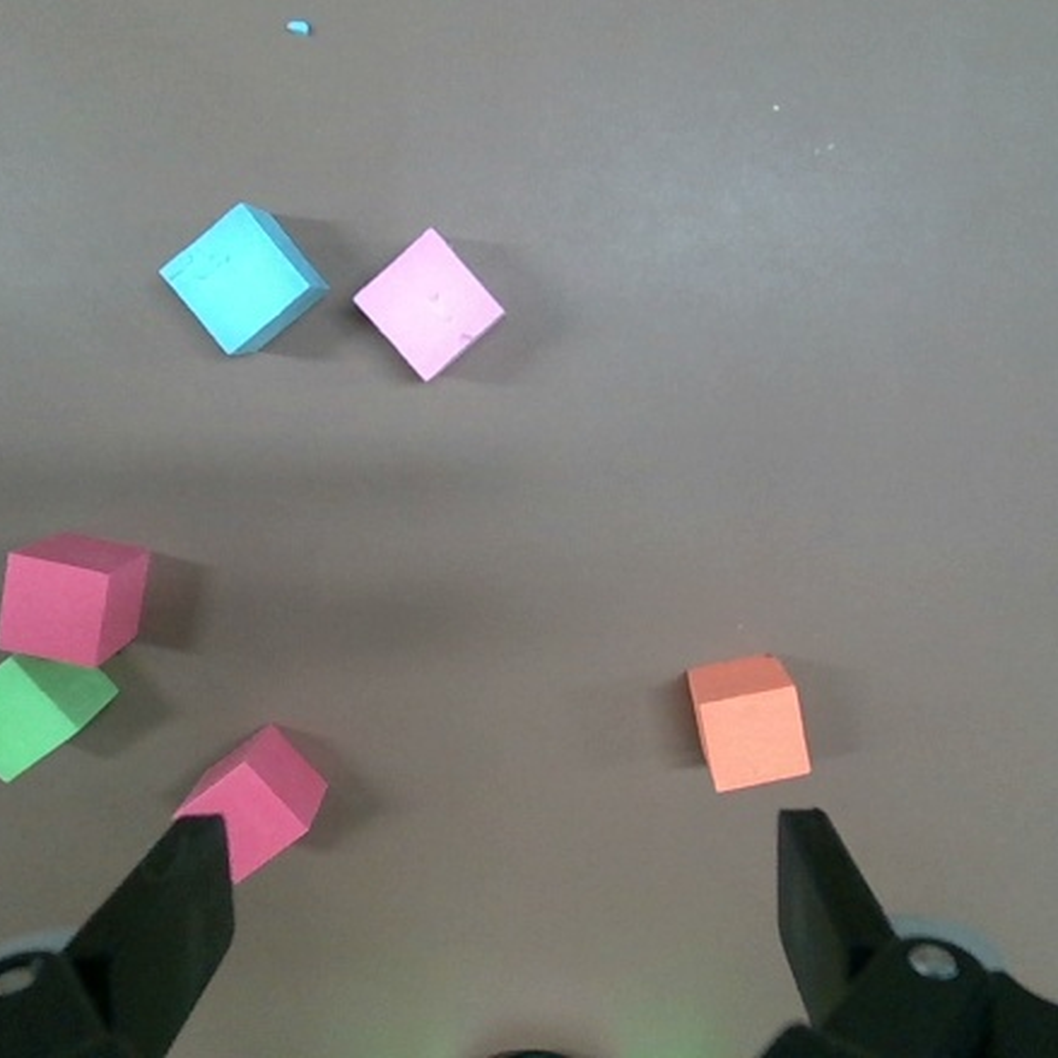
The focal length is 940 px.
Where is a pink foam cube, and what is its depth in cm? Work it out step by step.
Location: (263, 786)
Edge pixels: (222, 762), (289, 844)
Size in pixels = sqrt((289 - 222)^2 + (844 - 762)^2) = 106 px
Actual size ≈ 6.5 cm
Depth = focal length * actual size / size in pixels = 940 * 6.5 / 106 = 57.6 cm
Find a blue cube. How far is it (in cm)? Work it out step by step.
Location: (242, 275)
Edge pixels: (204, 231), (285, 327)
Size in pixels = sqrt((285 - 204)^2 + (327 - 231)^2) = 126 px
Actual size ≈ 6.6 cm
Depth = focal length * actual size / size in pixels = 940 * 6.6 / 126 = 49.2 cm
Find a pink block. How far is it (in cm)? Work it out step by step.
Location: (425, 300)
Edge pixels: (393, 263), (466, 347)
Size in pixels = sqrt((466 - 393)^2 + (347 - 263)^2) = 111 px
Actual size ≈ 6.1 cm
Depth = focal length * actual size / size in pixels = 940 * 6.1 / 111 = 51.7 cm
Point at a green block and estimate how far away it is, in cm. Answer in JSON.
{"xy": [27, 707], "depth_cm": 54.8}
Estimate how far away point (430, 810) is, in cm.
63.5
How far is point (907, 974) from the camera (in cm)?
10.2
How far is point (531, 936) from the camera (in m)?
0.653
